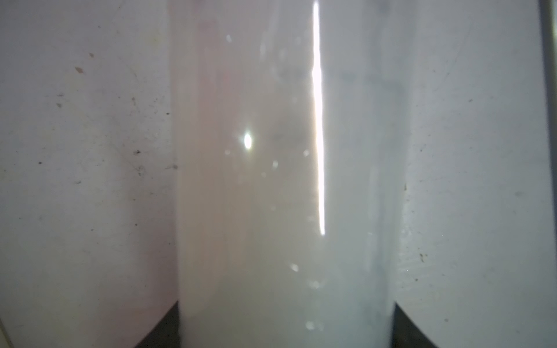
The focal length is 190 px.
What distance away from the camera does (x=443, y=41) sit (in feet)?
0.294

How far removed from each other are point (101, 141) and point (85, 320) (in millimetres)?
98

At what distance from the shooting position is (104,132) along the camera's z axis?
10.1 cm

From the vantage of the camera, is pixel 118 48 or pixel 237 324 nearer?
pixel 237 324

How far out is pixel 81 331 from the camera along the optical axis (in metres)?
0.112

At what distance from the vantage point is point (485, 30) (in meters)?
0.089

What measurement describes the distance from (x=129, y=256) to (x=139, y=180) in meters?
0.040

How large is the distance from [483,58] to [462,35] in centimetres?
1.4

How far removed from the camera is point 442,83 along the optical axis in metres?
0.092

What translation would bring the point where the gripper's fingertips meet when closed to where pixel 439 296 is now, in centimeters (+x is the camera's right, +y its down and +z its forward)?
(8.5, 1.2, 0.8)

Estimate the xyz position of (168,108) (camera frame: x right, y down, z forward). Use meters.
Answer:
(-0.056, -0.030, 0.098)

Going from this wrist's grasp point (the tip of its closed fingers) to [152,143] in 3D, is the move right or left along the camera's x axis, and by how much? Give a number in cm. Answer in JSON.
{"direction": "left", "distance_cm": 6.6}

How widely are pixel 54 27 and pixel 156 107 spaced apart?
0.061 meters

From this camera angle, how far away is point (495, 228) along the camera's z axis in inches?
3.87

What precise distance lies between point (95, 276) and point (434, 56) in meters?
0.206

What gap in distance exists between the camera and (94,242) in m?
0.107

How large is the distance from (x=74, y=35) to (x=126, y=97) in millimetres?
37

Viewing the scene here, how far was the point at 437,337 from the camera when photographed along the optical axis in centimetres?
10.6

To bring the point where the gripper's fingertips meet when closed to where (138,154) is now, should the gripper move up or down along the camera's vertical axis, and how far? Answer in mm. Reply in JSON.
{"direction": "up", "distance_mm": 59}

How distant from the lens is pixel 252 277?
0.092 metres

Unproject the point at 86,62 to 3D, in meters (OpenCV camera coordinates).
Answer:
(-0.097, -0.051, 0.097)

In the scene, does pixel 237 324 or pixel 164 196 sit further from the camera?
pixel 164 196

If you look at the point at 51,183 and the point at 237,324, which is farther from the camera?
the point at 51,183

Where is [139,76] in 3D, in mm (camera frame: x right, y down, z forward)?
(-70, -44, 97)

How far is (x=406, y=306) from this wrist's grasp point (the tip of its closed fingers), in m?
0.071
